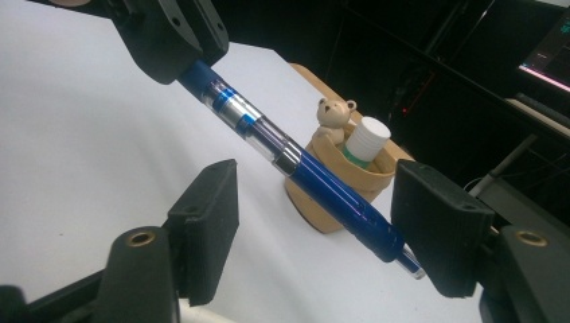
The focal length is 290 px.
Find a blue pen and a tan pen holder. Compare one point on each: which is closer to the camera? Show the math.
Blue pen: pixel (334, 194), depth ≈ 8.8 cm
Tan pen holder: pixel (369, 181), depth ≈ 22.7 cm
Depths: 8.8 < 22.7
Closer to the camera: blue pen
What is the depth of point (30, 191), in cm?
18.9
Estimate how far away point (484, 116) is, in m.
1.524
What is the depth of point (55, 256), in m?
0.166
